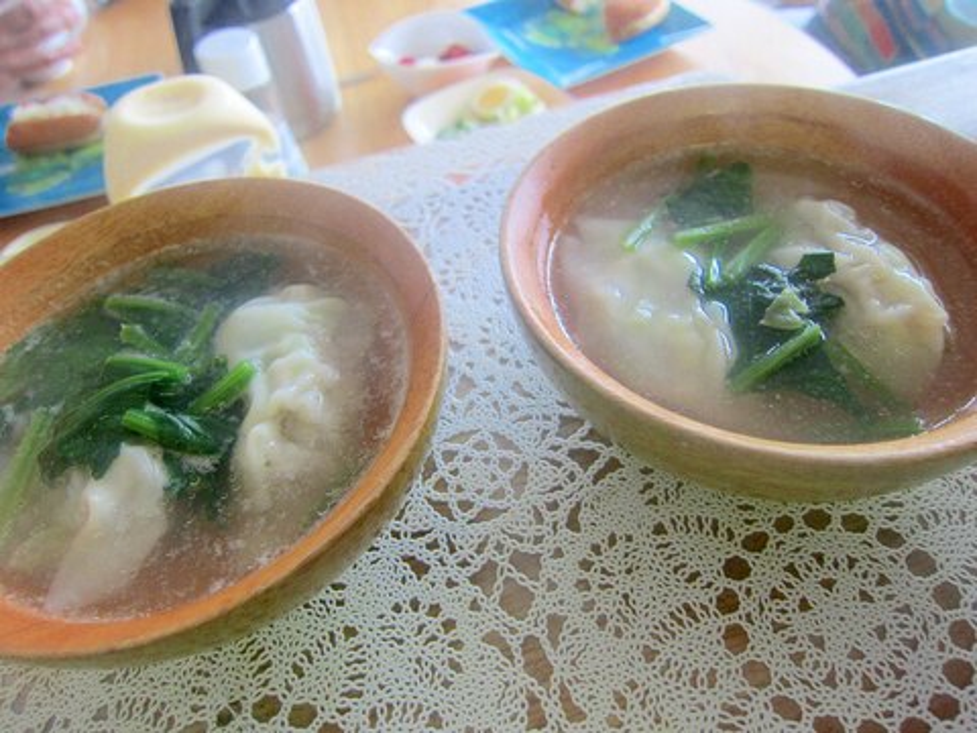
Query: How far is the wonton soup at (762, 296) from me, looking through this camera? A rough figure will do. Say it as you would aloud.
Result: Twenty-eight centimetres
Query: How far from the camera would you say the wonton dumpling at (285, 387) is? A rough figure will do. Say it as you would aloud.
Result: Twenty-seven centimetres
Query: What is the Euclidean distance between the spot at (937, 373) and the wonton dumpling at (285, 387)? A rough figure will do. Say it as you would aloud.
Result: Sixteen centimetres
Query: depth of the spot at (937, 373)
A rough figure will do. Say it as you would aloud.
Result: Twenty-six centimetres
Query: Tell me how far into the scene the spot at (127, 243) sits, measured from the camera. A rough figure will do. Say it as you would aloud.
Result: Thirty centimetres
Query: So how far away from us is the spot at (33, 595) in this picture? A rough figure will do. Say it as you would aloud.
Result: Twenty-four centimetres
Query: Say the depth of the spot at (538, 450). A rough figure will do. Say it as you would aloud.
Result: Twenty-eight centimetres
